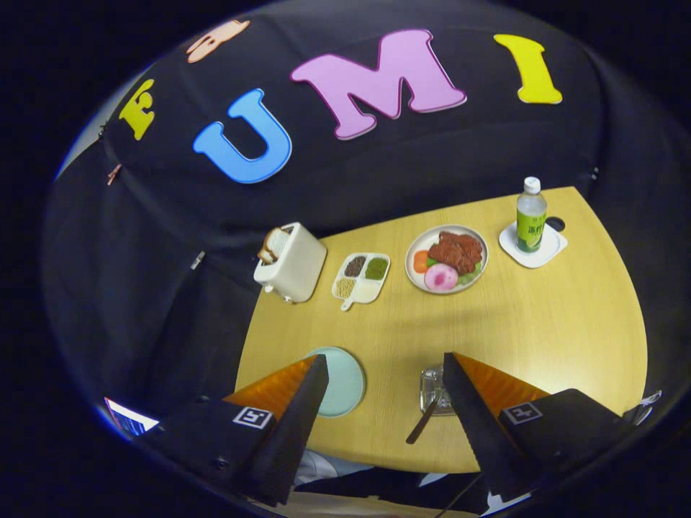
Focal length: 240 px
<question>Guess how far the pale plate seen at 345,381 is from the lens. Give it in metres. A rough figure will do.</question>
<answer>0.47</answer>
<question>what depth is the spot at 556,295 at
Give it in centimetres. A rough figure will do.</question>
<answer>32</answer>
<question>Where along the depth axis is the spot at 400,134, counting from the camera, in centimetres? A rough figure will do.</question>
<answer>53</answer>
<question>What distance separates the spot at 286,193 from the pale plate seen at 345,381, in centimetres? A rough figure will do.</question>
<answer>68</answer>
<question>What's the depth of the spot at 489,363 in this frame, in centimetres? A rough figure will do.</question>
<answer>33</answer>
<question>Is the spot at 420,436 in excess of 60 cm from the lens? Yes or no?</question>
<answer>No.</answer>
